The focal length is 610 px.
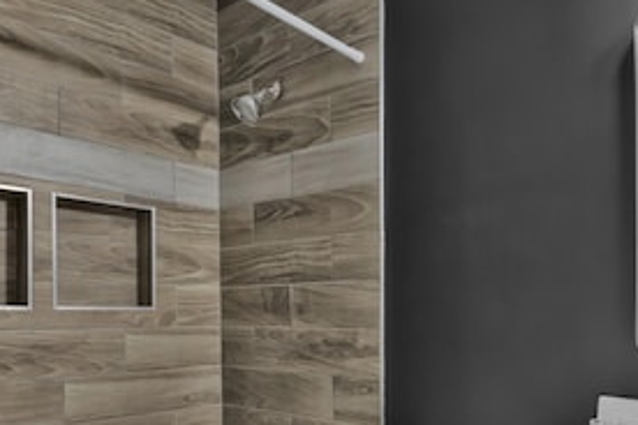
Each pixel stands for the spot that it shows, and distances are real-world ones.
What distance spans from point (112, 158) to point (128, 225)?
0.81ft

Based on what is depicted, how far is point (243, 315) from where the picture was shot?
235 cm

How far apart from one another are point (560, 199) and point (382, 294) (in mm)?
633

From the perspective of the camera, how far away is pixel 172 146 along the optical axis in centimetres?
242

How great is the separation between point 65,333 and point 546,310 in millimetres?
1512

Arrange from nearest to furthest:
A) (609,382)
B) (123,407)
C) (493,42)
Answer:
(609,382) → (493,42) → (123,407)

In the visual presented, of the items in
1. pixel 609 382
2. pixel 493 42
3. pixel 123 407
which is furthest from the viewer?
pixel 123 407

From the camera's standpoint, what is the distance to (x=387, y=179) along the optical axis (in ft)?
6.57

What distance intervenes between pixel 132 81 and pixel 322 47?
2.25ft

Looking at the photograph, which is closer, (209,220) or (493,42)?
(493,42)

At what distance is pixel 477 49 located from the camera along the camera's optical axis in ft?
6.00

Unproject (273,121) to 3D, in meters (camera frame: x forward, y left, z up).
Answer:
(2.33, 0.15, 0.31)

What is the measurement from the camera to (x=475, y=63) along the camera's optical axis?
6.00 ft

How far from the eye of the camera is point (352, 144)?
2.08 m

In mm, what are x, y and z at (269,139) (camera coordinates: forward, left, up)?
(2340, 165, 243)

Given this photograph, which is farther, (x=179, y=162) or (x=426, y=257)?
(x=179, y=162)

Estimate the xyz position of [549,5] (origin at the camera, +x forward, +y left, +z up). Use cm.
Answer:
(168, -62, 53)

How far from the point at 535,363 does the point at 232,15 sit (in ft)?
5.83

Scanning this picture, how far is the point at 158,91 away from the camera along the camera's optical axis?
242 centimetres

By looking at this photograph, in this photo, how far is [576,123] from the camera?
5.19 feet

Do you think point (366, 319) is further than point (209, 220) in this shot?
No

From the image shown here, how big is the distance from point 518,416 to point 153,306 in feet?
4.44

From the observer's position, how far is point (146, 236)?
2.34 meters
